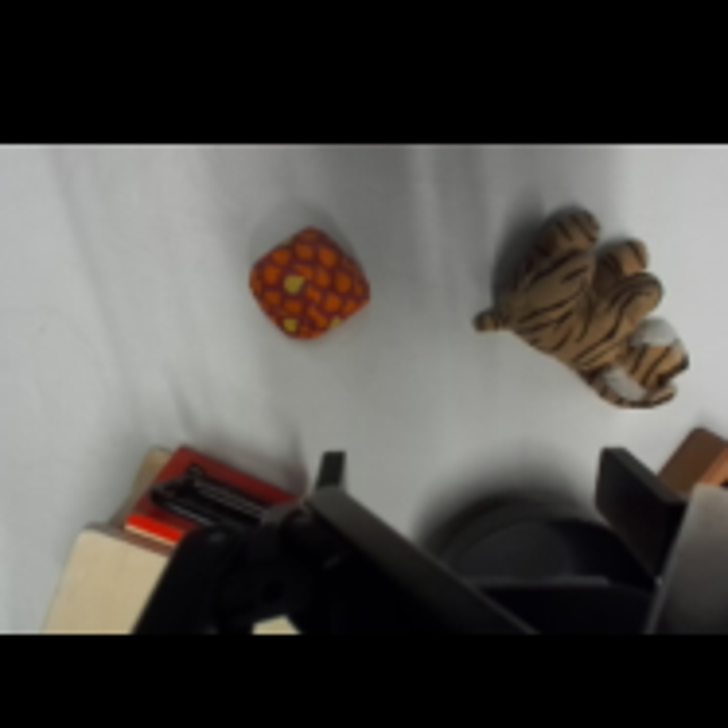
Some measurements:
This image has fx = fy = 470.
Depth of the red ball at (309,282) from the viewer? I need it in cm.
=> About 27.3 cm.
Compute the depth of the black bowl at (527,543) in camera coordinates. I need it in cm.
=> About 37.8 cm from the camera.
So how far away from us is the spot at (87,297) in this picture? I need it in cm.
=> Close to 32.7 cm.
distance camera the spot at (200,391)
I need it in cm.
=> It's about 34.5 cm away.
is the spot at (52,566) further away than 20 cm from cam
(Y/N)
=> Y.
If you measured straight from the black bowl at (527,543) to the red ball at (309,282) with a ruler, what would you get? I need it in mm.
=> About 278 mm apart.
